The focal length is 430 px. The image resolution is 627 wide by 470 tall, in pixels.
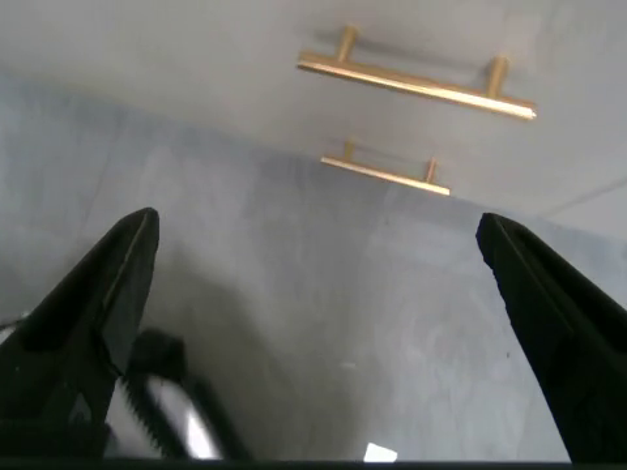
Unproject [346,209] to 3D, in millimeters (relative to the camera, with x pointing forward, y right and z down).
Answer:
(709, 54, -42)

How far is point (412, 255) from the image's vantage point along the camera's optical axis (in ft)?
2.283

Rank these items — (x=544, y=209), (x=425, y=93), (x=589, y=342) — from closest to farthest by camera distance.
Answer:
(x=589, y=342)
(x=425, y=93)
(x=544, y=209)

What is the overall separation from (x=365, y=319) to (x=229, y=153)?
35.9cm

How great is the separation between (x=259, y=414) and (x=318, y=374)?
0.384ft

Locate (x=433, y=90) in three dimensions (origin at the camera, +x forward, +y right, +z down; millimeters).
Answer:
(303, 83, -101)

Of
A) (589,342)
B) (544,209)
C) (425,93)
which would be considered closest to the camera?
(589,342)

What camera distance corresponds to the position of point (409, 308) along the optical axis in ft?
2.247

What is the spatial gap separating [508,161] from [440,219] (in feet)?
0.842

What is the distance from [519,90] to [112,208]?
657 millimetres

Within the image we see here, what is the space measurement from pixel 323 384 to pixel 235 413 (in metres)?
0.152

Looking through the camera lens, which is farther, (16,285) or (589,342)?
(16,285)

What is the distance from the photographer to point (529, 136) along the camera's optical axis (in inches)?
15.00

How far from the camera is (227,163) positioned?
0.726m

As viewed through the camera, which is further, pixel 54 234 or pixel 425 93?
pixel 54 234

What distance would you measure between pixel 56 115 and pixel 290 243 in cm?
50.8

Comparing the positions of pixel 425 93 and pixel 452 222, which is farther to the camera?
pixel 452 222

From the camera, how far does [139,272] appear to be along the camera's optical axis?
110 millimetres

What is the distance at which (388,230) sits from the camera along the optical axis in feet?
2.302

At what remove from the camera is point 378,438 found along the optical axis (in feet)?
2.195

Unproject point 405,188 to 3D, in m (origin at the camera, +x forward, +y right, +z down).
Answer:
(0.705, 0.149, -0.076)

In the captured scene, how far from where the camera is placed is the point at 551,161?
0.422 metres

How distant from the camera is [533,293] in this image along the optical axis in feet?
0.342
